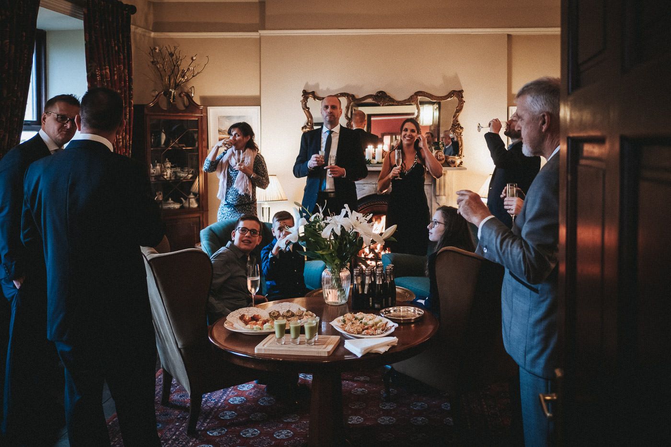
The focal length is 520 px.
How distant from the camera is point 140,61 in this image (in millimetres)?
5996

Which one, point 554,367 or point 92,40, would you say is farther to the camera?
point 92,40

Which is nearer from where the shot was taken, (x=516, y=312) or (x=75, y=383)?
(x=516, y=312)

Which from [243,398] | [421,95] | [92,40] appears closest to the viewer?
[243,398]

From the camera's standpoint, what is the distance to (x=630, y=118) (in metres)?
0.64

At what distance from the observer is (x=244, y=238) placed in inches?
124

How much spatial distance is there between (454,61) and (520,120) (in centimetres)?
479

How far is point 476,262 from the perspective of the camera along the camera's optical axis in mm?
2334

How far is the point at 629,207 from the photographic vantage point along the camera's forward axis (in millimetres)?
675

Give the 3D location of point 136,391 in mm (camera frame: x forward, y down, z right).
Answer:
(2020, 652, -772)

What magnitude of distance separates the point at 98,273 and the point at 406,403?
1875 mm

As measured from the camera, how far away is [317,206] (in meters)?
4.11

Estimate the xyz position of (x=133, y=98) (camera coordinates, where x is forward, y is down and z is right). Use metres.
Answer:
(5.77, -1.39, -2.24)

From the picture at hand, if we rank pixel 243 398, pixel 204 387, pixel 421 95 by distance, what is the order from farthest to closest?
pixel 421 95, pixel 243 398, pixel 204 387

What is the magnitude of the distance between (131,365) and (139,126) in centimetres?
417

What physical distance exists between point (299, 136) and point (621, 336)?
5.70 metres

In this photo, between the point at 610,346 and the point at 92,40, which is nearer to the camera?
the point at 610,346

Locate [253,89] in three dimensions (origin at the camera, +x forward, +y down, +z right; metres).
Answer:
(6.34, -1.63, -0.99)

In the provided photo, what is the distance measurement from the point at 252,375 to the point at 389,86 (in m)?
4.38

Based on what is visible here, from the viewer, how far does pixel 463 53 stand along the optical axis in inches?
239

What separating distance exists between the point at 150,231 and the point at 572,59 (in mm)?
1606

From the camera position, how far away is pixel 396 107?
20.2 feet

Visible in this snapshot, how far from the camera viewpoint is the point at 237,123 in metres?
4.66
